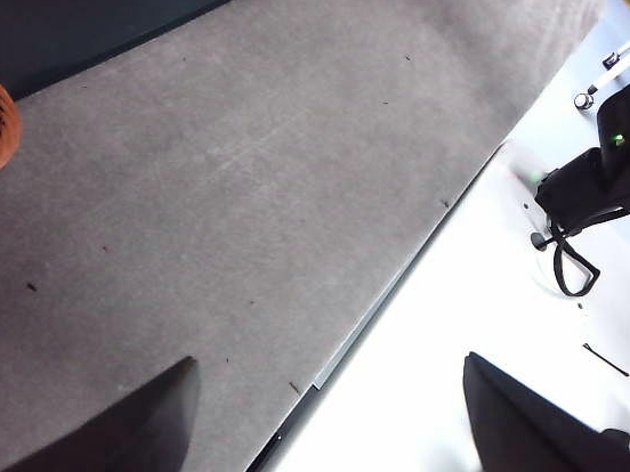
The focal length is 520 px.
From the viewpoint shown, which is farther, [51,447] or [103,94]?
[103,94]

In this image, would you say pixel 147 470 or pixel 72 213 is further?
pixel 72 213

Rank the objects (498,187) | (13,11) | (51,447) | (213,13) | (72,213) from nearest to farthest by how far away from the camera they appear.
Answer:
(51,447) → (72,213) → (13,11) → (213,13) → (498,187)

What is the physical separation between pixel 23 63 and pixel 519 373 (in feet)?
1.36

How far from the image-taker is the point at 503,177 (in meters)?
0.50

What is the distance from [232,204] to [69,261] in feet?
0.35

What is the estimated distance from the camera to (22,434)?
0.828 ft

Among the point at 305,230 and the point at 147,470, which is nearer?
the point at 147,470

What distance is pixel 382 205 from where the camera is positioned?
41.9cm

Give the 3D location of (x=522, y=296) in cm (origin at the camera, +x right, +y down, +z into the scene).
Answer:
(18.0, 5.3, 44.6)

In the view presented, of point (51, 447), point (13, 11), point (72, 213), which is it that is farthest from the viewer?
point (13, 11)

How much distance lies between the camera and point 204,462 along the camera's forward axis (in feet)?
0.93

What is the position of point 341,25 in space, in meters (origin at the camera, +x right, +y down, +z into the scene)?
(0.025, -0.197, 0.489)

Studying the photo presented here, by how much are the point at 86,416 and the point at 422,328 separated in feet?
0.76

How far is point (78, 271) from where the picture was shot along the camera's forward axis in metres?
0.29

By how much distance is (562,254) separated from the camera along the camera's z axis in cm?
48.5

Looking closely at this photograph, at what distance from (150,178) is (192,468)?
6.92 inches

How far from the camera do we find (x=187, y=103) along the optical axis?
37.5cm

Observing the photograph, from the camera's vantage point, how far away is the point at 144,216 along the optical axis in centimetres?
32.5

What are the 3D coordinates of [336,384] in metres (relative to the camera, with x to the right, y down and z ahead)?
(0.014, 0.097, 0.335)

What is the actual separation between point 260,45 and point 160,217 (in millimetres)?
186

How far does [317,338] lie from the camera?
0.34 metres

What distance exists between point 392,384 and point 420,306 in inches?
2.71
